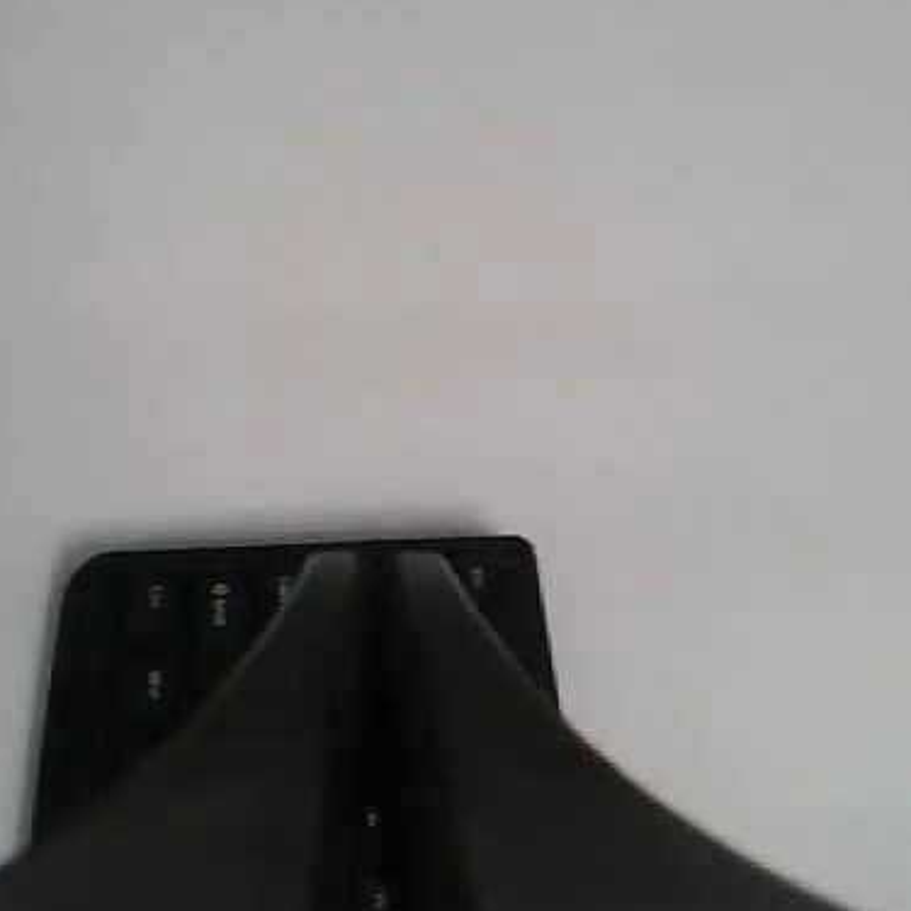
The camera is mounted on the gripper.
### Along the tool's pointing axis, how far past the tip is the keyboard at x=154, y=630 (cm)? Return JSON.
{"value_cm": 19.3}

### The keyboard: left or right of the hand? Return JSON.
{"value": "left"}

